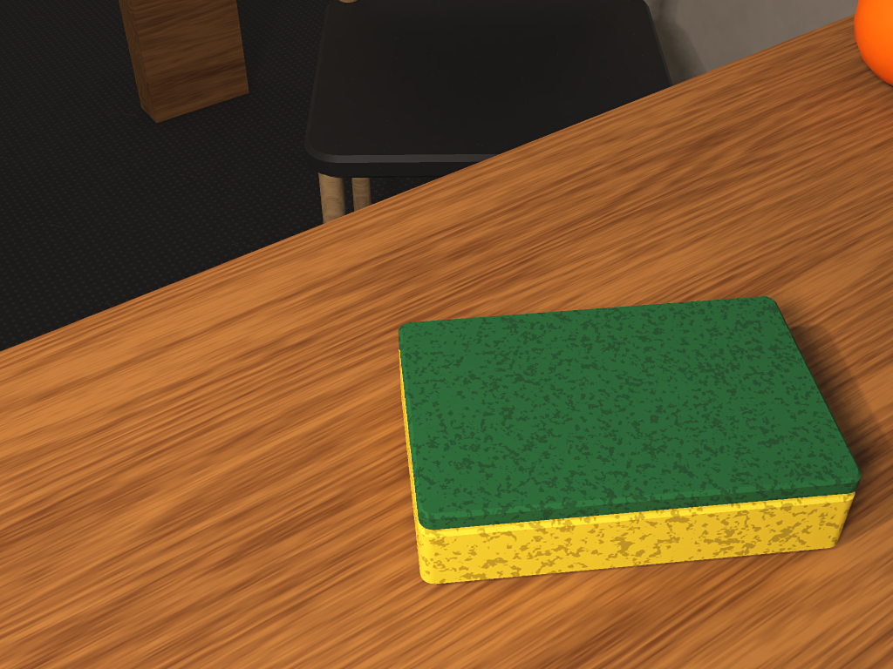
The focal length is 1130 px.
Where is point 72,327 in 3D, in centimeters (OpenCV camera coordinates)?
(-12.1, -0.2, 36.6)

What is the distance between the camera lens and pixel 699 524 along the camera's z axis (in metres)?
0.283

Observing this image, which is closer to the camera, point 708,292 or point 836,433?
point 836,433

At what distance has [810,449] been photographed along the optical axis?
0.937 feet

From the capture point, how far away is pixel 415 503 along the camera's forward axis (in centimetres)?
28.6

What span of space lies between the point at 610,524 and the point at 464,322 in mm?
75

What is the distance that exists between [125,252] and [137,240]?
0.112ft

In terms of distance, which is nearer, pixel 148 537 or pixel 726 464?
pixel 726 464

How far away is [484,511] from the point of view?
0.892 feet

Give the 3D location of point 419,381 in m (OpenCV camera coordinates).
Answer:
(-0.007, 0.013, 0.305)

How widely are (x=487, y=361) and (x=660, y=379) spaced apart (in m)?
0.047

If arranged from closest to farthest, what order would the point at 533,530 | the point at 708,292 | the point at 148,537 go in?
the point at 533,530, the point at 148,537, the point at 708,292

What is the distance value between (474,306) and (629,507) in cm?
11.6

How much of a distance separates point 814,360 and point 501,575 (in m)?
0.131

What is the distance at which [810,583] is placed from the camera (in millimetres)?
290

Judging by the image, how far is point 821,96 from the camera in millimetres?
473

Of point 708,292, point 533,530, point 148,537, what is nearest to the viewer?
point 533,530

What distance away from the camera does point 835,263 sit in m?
0.389

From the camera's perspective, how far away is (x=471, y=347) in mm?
315

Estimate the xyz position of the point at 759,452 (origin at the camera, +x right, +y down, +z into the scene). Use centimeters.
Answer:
(7.9, 3.0, 28.5)

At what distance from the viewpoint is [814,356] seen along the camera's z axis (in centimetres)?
35.4

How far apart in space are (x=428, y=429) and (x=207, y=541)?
0.222 feet

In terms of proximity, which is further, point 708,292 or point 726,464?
point 708,292
